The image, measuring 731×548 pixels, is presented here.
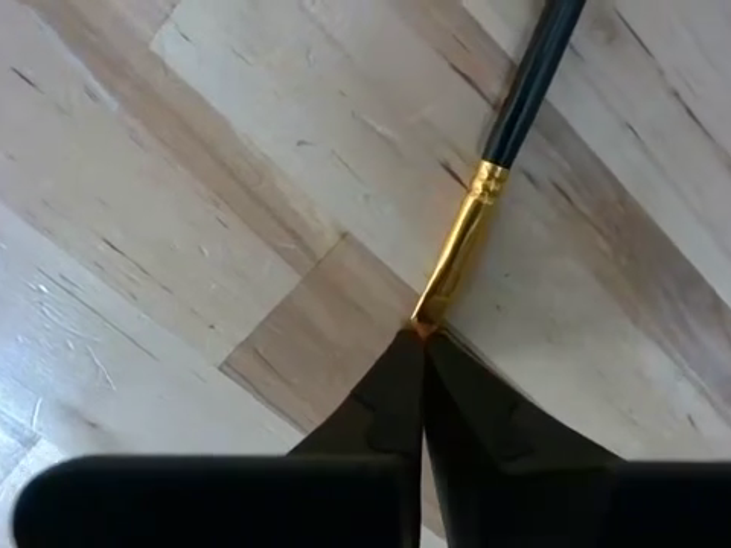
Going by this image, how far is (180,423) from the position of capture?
0.118 metres

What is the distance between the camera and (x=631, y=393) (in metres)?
0.115

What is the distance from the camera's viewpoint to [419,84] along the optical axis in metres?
0.097

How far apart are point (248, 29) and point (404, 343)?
6.7 cm

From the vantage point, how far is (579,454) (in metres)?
0.058

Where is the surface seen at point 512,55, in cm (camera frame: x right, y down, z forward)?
(2.9, -4.3, 9.5)

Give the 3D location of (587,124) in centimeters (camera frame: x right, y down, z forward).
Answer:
(4.4, -2.9, 9.6)

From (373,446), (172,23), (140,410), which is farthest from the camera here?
(140,410)

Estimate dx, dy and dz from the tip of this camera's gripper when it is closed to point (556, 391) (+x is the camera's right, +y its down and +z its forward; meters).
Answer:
(0.032, 0.007, 0.005)

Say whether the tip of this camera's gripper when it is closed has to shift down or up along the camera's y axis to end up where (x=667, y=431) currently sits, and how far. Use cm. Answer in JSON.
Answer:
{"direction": "down", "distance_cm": 1.9}

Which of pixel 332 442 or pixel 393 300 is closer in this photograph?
pixel 332 442

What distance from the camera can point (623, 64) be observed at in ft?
0.303

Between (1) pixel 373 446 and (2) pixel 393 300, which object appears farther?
(2) pixel 393 300

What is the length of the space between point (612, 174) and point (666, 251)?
0.073 ft

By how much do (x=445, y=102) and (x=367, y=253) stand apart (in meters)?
0.035

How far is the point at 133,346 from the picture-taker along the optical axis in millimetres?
112

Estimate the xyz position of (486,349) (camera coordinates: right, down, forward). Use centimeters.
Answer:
(2.7, 1.7, 11.0)

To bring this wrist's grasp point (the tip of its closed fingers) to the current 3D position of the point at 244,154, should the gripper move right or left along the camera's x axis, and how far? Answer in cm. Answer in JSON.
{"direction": "left", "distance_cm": 3.7}

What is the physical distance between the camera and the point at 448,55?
9.5cm

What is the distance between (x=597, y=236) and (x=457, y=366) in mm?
44

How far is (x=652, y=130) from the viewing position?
96mm

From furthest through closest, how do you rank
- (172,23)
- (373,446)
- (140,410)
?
(140,410)
(172,23)
(373,446)

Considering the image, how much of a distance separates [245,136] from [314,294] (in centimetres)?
3.6

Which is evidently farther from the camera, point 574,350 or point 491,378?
point 574,350

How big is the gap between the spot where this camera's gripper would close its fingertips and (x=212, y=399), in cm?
5.0

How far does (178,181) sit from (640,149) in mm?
94

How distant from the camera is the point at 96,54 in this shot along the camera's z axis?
0.093 m
